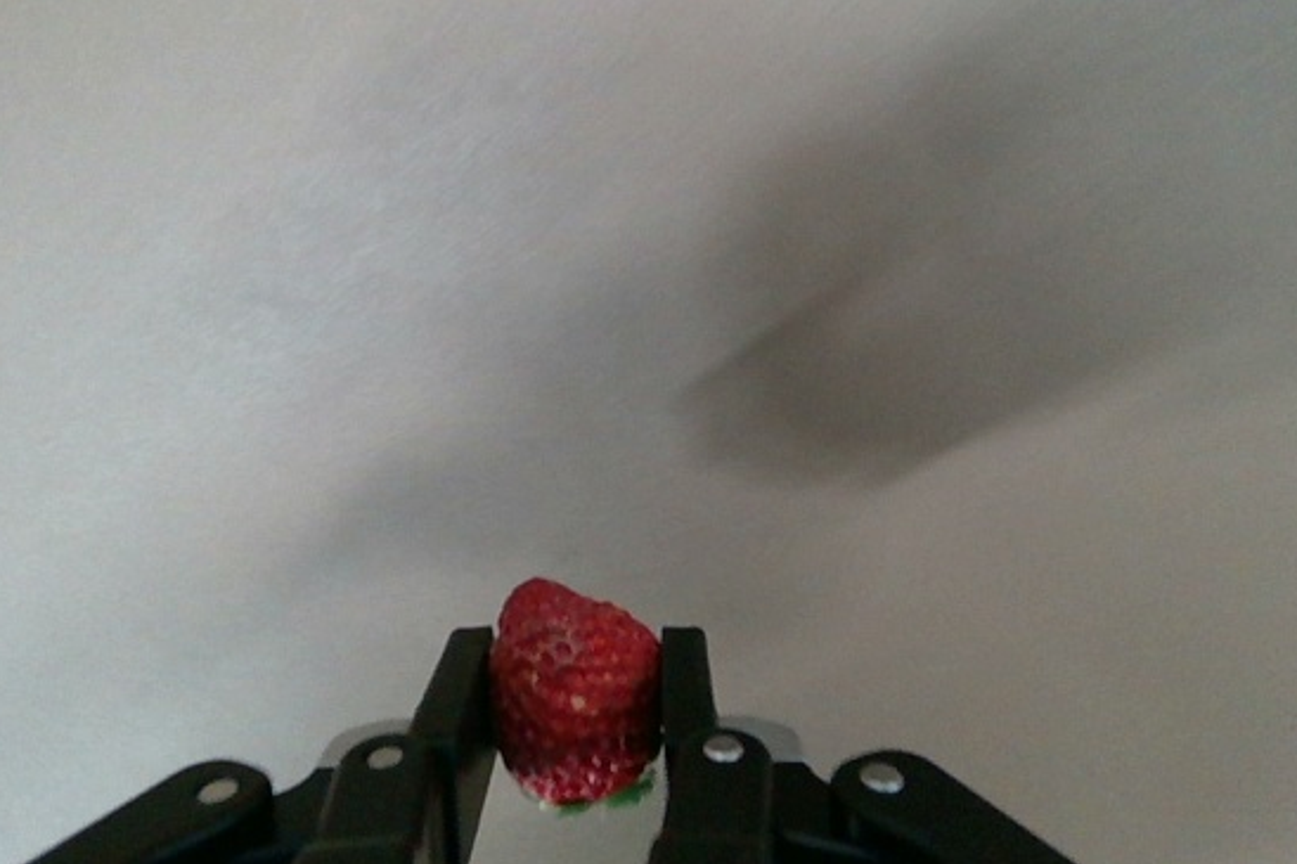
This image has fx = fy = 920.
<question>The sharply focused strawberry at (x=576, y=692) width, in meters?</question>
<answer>approx. 0.025m</answer>
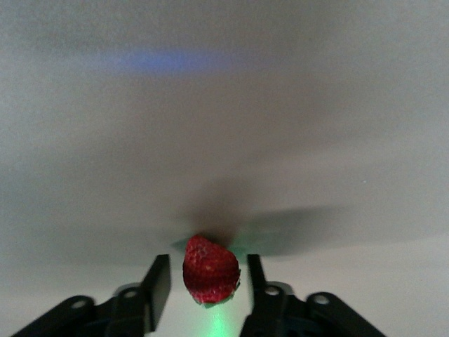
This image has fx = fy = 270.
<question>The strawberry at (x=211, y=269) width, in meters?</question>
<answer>approx. 0.030m</answer>
